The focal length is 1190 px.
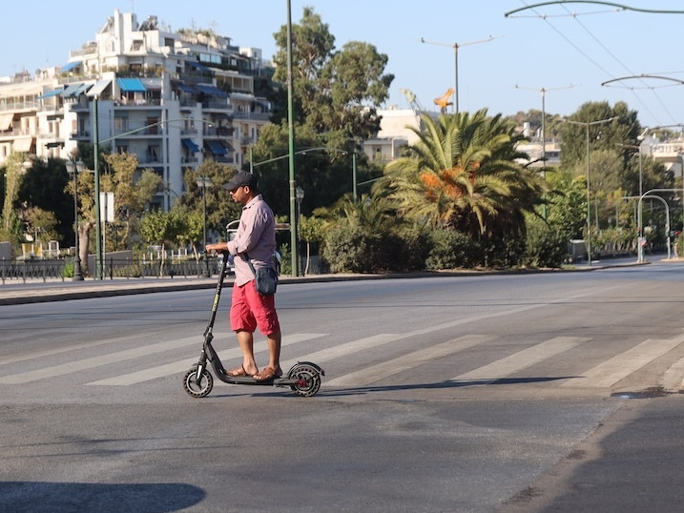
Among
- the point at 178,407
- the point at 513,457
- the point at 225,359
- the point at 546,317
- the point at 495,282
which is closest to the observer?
the point at 513,457

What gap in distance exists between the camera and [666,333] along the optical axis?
16737 mm

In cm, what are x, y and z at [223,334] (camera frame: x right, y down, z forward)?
(-159, 105, 1604)

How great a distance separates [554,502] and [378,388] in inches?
183

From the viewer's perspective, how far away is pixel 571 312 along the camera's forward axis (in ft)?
67.2

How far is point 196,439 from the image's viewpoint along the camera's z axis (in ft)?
26.5

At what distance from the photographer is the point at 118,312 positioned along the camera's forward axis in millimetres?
21005

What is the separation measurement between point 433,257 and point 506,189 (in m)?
4.48

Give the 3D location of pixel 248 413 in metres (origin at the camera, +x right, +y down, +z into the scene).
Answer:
(-0.73, 1.22, 9.27)

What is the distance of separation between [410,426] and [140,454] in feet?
6.76

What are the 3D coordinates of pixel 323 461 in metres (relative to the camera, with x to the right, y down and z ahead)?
(-0.11, 1.25, 7.25)

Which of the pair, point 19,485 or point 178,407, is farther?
point 178,407

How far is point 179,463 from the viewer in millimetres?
7197

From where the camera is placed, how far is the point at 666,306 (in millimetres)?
22554

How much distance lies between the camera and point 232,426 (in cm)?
860

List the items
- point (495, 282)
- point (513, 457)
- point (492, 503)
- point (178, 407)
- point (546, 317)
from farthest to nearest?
1. point (495, 282)
2. point (546, 317)
3. point (178, 407)
4. point (513, 457)
5. point (492, 503)

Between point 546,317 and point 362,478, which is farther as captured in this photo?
point 546,317

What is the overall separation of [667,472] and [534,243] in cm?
5610

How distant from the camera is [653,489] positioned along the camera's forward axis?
644 centimetres

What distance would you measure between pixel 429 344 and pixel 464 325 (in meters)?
2.86

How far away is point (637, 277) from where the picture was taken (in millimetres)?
39103

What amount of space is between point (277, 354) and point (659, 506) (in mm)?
4424
